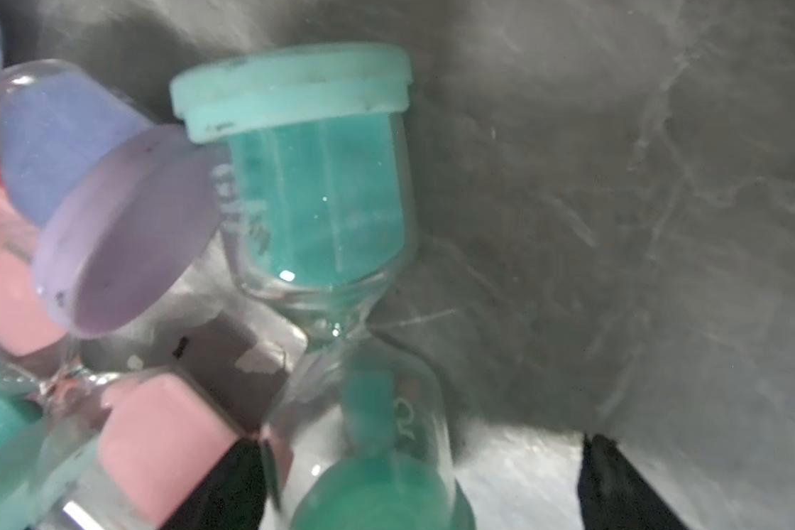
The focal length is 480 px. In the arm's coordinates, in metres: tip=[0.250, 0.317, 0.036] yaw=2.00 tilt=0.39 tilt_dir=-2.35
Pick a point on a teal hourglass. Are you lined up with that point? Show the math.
Teal hourglass: at (333, 191)
Going straight down, the gripper lands at: (435, 398)
Error right in the image ≈ -0.018 m
Error up in the image ≈ 0.051 m
Image right, in the arm's axes = (cos(yaw), sin(yaw)) = (cos(2.00), sin(2.00)) = (-0.416, 0.909)
Image up, in the arm's axes = (-sin(yaw), cos(yaw)) = (-0.909, -0.416)
Move = error right × image right + error up × image up = -0.018 × (-0.416, 0.909) + 0.051 × (-0.909, -0.416) = (-0.039, -0.038) m
Goal = tip + move = (0.250, 0.317) + (-0.039, -0.038) = (0.211, 0.279) m
Length of the move = √((-0.039)² + (-0.038)²) = 0.054 m
Lined up (within 0.02 m)? 0.054 ≥ 0.02, so no
